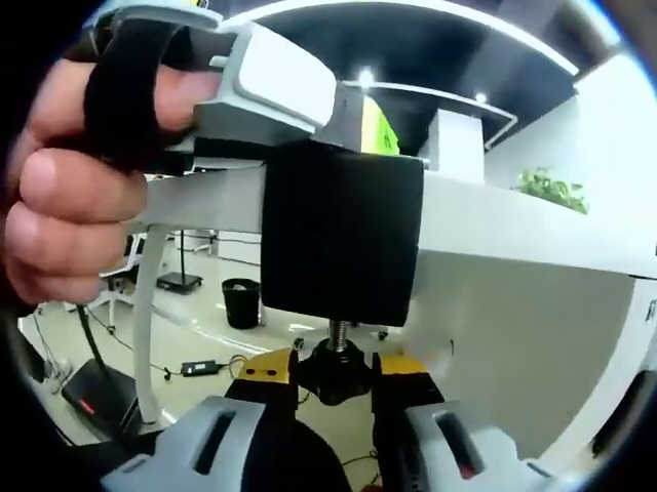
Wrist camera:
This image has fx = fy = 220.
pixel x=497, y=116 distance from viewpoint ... 2.30 m
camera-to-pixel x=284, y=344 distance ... 1.22 m
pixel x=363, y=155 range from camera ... 0.06 m
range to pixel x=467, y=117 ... 2.47 m
